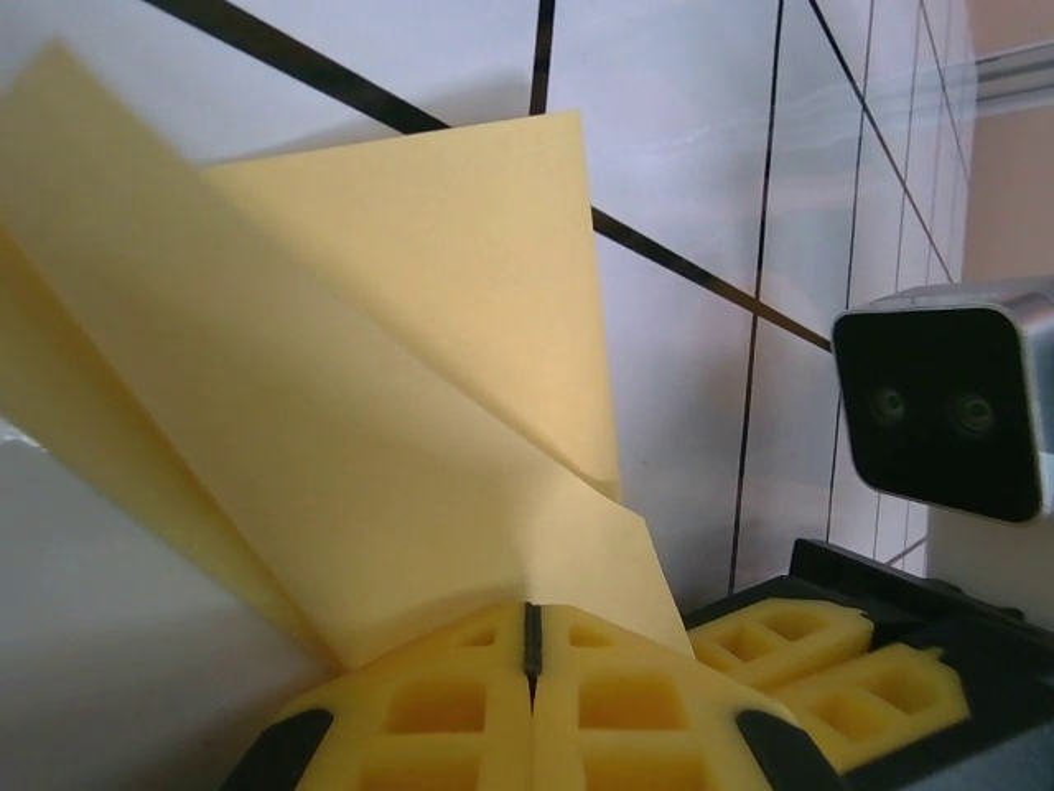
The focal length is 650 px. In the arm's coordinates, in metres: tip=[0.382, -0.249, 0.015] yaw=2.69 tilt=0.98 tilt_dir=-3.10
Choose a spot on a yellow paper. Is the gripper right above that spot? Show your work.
Yellow paper: pixel (401, 511)
Spot straight below the gripper: (492, 623)
Offset right in the image ≈ -0.022 m
Offset up in the image ≈ 0.022 m
Image right, in the arm's axes = (cos(yaw), sin(yaw)) = (cos(2.69), sin(2.69)) = (-0.900, 0.436)
Image up, in the arm's axes = (-sin(yaw), cos(yaw)) = (-0.436, -0.900)
Move = offset right * image right + offset up * image up = -0.022 * (-0.900, 0.436) + 0.022 * (-0.436, -0.900) = (0.010, -0.029) m
Target = tip + move = (0.382, -0.249) + (0.010, -0.029) = (0.392, -0.278) m
Distance to move = sqrt(0.010^2 + (-0.029)^2) = 0.031 m
Lined up (within 0.02 m)? 0.031 >= 0.02, so no
